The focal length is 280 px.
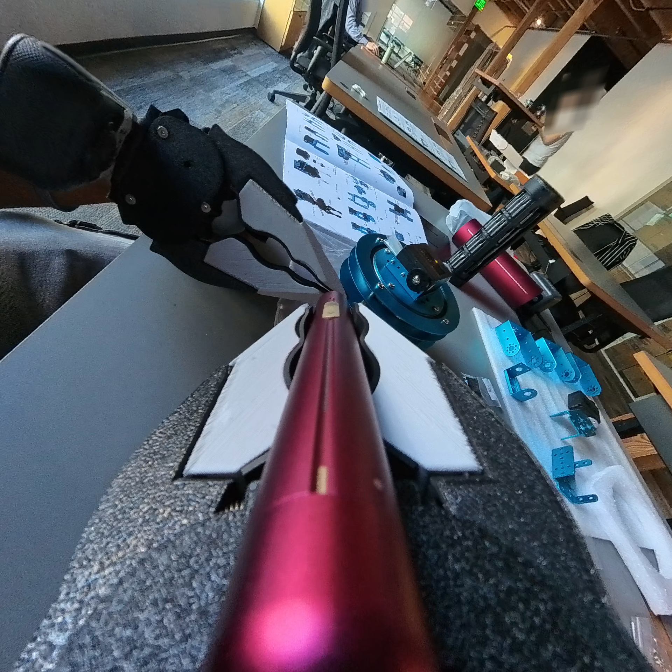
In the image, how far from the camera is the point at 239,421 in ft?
0.244

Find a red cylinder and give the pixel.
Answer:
(498,261)

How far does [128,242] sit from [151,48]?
8.883 feet

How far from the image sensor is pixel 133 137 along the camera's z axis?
0.528 ft

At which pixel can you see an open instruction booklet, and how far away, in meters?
(345, 174), 0.508 meters

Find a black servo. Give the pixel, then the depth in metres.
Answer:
(421, 269), 0.230 metres

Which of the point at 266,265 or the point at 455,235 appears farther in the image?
the point at 455,235

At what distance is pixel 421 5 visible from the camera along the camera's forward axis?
4726 millimetres

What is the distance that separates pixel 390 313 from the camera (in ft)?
0.740

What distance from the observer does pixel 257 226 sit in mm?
187

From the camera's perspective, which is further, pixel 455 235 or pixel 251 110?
pixel 251 110

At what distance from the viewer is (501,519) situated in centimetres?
5.4

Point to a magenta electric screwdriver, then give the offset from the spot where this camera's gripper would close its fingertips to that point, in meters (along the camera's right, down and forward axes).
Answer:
(327,473), offset (-0.001, 0.038, -0.106)

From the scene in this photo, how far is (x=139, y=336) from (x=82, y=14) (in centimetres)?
240.3

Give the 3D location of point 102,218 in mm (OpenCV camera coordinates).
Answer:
(-883, -442, 1064)

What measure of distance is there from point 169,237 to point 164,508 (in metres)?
0.175

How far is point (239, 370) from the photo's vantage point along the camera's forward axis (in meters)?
0.091

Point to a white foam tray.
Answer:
(618,509)

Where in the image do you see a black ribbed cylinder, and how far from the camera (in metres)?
(502,232), 0.426 metres

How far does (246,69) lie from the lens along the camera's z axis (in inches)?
108.09

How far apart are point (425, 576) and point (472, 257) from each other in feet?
1.631

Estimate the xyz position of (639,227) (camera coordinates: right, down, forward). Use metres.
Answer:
(4.171, -1.495, 3.878)

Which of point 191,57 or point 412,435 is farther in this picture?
point 191,57
